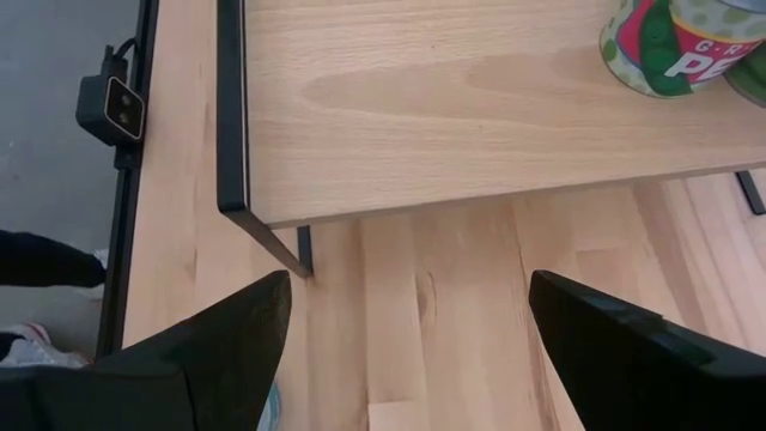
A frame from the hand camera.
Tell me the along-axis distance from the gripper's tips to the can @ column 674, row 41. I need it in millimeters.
98
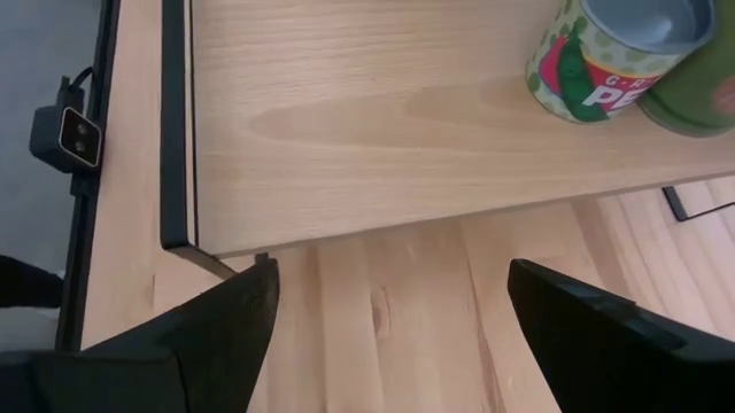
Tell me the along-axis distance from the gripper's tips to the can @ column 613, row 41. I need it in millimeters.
87
